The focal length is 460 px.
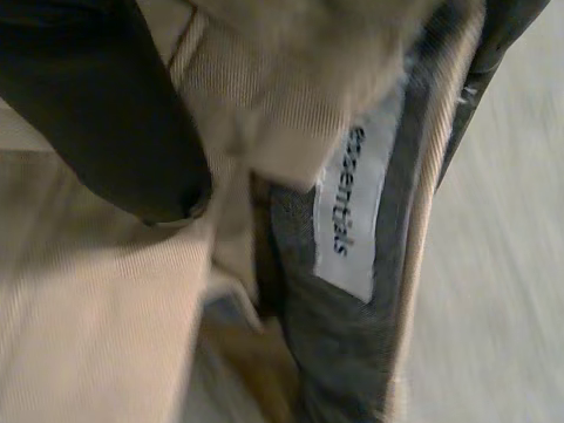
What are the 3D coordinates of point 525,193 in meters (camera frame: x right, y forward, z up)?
(0.309, 0.598, 0.022)

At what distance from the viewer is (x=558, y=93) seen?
585 mm

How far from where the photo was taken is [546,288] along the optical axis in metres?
0.593

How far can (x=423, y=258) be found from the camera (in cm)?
65.5

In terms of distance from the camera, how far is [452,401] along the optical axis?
2.074 feet

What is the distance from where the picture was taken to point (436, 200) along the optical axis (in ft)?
2.083

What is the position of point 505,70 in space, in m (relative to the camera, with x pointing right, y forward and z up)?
(0.285, 0.602, 0.179)

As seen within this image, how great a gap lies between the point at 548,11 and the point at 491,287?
0.353m

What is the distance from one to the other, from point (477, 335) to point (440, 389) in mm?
92

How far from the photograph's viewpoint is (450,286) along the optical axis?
2.067ft

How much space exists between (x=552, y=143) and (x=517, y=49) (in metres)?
0.126

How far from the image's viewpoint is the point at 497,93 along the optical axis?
0.607 meters

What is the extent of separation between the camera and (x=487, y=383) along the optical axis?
61.8cm

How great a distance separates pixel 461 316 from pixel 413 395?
13.2 cm

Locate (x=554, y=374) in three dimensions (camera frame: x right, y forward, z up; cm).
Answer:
(34.3, 59.2, -20.6)

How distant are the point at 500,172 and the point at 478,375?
0.884 ft

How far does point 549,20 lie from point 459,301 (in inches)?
14.63

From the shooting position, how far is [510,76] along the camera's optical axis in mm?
601
